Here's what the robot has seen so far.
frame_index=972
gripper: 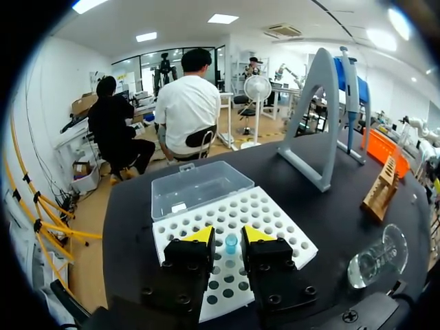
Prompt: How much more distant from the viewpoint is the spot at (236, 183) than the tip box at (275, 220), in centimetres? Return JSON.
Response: {"value_cm": 9.8}

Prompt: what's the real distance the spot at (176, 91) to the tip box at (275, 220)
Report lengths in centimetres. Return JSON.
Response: {"value_cm": 94.9}

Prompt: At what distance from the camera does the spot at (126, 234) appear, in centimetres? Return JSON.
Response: {"value_cm": 17.7}

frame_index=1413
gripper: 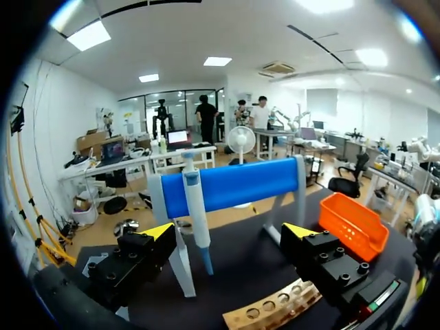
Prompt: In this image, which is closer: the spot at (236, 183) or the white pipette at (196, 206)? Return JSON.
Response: {"value": "white pipette at (196, 206)"}

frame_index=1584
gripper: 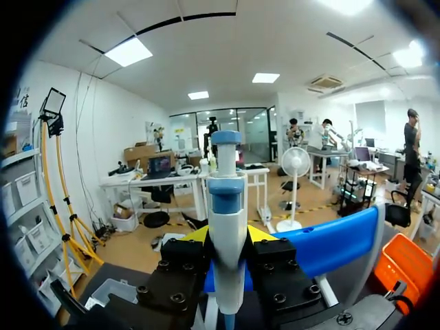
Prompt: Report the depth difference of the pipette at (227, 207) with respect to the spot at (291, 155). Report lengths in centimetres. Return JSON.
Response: {"value_cm": -144.2}

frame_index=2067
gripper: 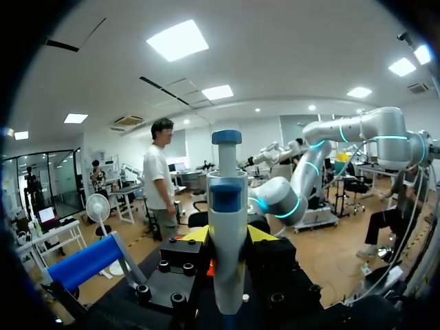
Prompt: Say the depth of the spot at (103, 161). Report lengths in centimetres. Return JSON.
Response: {"value_cm": 334.8}

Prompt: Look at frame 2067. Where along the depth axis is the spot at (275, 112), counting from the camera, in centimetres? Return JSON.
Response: {"value_cm": 445.2}

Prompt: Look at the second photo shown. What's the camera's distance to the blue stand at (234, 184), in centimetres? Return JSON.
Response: {"value_cm": 24.4}

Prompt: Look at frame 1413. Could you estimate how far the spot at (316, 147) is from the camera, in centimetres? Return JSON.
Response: {"value_cm": 172.0}

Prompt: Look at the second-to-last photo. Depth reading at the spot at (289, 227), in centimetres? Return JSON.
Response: {"value_cm": 159.8}

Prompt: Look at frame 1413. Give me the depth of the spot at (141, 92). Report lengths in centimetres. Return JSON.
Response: {"value_cm": 425.4}

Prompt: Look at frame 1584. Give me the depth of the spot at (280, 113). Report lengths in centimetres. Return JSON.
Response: {"value_cm": 414.4}

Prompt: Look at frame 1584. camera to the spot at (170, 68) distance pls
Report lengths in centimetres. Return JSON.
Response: {"value_cm": 211.6}

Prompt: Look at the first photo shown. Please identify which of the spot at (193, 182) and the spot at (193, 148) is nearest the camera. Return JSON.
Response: {"value": "spot at (193, 182)"}

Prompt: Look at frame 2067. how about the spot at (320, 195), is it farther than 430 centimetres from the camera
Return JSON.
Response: {"value": false}

